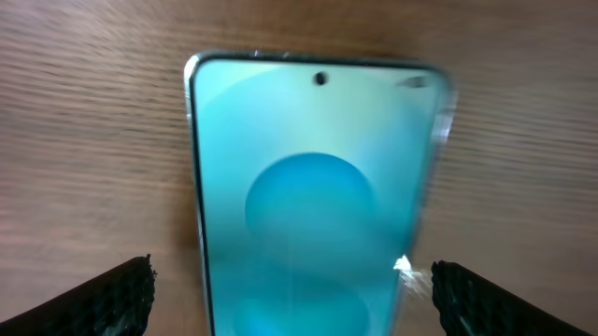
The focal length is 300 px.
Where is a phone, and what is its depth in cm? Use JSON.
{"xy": [319, 131], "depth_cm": 8.8}
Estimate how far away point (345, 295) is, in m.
0.110
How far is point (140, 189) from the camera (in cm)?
10.0
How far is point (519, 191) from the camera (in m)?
0.108
